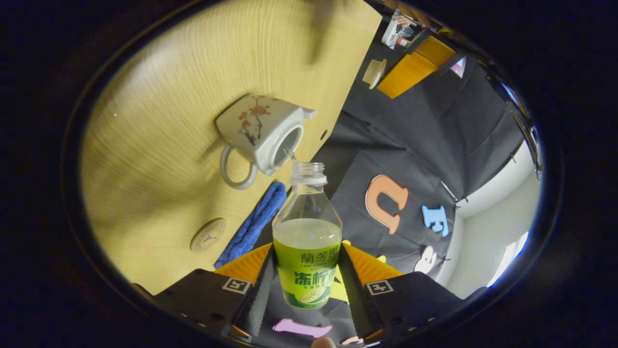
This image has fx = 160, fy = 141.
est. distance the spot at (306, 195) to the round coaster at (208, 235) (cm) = 18.5
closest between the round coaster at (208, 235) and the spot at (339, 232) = spot at (339, 232)
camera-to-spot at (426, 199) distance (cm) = 97.4
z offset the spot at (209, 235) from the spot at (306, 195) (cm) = 6.5
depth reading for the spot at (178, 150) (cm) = 8.8
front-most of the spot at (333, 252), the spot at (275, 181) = spot at (333, 252)
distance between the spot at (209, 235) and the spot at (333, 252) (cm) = 19.5
